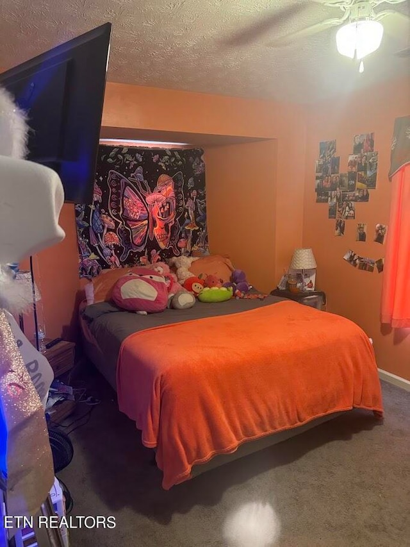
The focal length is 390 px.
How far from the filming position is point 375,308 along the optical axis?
126 inches

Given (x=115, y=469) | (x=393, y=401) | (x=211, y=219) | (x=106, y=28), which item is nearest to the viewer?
(x=106, y=28)

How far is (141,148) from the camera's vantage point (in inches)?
149

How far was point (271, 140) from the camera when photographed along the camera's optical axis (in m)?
3.56

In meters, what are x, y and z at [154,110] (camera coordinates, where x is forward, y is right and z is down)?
(3.00, -0.39, -1.26)

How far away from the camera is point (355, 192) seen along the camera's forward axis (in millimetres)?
3230

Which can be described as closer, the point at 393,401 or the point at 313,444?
the point at 313,444

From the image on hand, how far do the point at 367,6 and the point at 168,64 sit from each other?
4.11ft

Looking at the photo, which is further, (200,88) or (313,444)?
(200,88)

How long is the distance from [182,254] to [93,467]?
2391 mm

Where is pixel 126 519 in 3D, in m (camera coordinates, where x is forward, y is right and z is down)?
(1.82, -0.37, 1.15)

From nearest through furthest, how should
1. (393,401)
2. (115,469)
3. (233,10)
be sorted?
(233,10) → (115,469) → (393,401)

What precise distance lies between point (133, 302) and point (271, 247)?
1494 millimetres

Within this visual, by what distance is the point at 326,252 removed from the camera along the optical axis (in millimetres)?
3602

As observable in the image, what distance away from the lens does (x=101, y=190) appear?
142 inches

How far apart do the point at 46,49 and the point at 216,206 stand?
7.74 ft

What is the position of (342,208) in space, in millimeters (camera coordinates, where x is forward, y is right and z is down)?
(3365, 1192, -561)

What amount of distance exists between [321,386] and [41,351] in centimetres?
183

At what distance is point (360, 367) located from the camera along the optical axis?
237 centimetres

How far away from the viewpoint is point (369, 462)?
2164 millimetres

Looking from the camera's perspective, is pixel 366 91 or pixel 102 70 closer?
pixel 102 70

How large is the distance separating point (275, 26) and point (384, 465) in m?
2.39

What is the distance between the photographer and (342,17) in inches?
68.7
